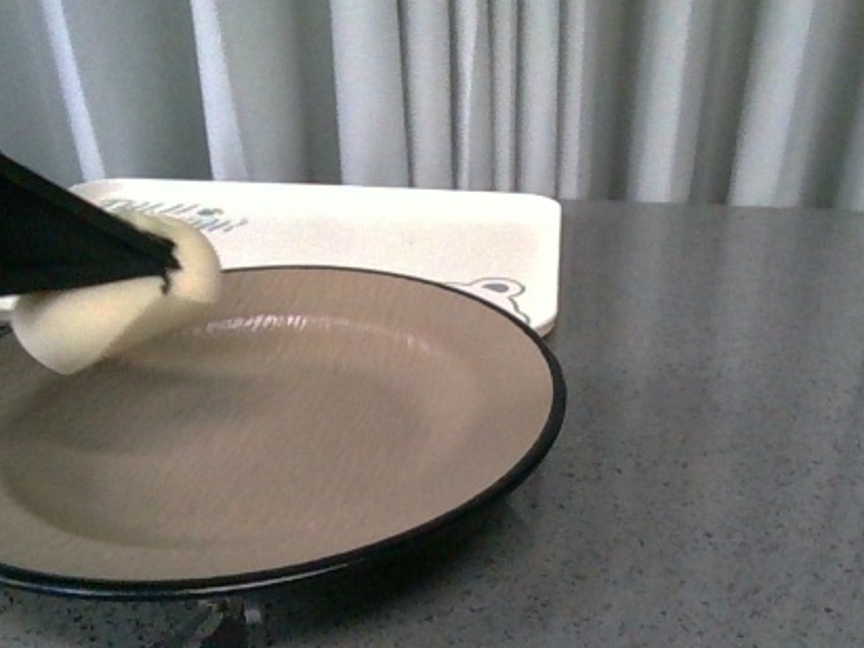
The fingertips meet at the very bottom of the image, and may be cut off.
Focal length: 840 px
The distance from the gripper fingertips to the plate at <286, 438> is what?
Something like 23.9 cm.
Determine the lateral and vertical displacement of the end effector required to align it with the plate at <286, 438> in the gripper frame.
Move the gripper 9.1 cm left and 9.1 cm down.
